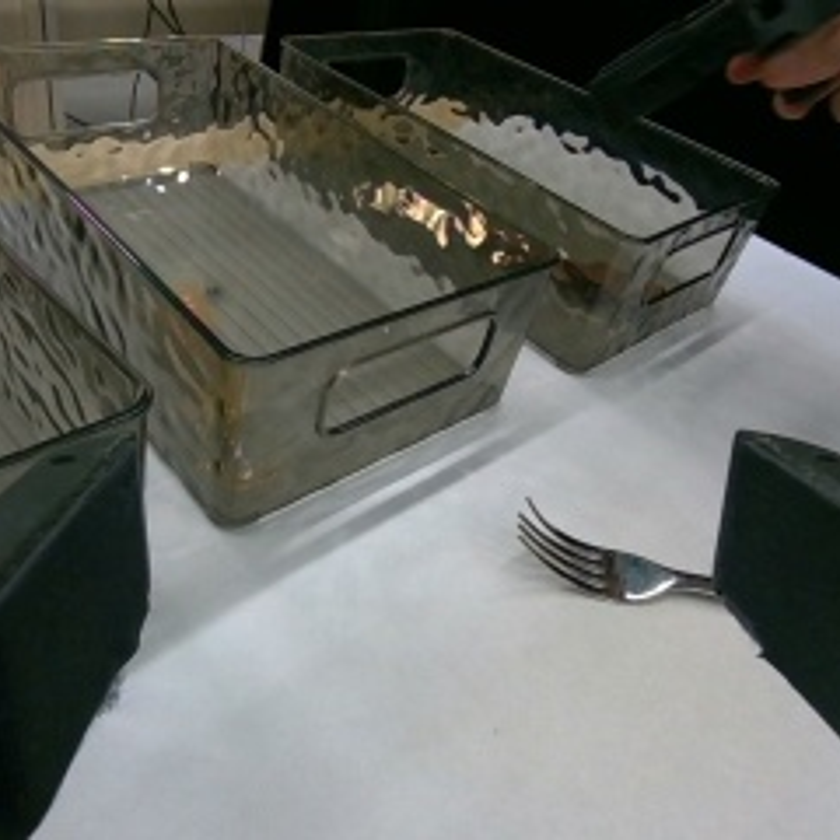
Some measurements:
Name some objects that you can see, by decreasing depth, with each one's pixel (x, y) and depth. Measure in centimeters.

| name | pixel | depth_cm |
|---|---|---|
| clear gray plastic bin | [645, 222] | 47.4 |
| silver metal fork | [617, 575] | 27.8 |

